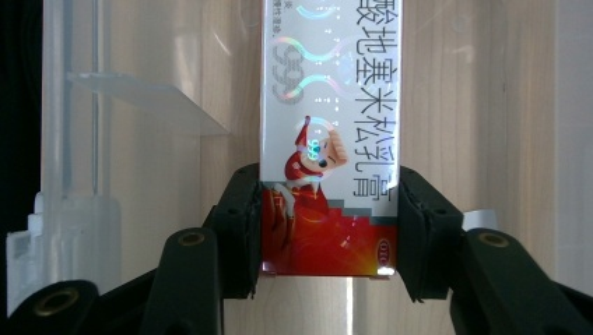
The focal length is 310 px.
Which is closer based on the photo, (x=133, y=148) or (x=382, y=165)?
(x=382, y=165)

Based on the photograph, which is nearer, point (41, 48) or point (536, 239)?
point (536, 239)

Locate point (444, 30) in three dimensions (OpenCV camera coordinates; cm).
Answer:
(8.5, -7.9, 17.4)

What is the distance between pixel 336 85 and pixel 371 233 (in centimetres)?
4.3

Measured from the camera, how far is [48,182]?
0.162m

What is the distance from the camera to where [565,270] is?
0.585ft

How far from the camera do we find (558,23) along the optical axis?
0.179 metres

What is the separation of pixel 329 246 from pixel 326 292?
0.326 feet

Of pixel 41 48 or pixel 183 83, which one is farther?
pixel 41 48

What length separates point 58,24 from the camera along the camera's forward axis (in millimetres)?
163

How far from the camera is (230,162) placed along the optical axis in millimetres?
169

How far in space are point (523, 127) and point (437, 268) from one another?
0.153m

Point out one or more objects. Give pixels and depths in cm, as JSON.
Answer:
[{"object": "glossy red-and-white carton", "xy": [329, 140], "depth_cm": 8.6}]

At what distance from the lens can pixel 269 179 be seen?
8.7cm

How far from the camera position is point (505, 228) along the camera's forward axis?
17.5 cm

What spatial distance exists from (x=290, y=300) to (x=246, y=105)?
0.368ft

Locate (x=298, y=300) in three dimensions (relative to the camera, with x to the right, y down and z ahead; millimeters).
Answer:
(1, 75, 170)

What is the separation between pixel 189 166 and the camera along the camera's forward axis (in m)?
0.167
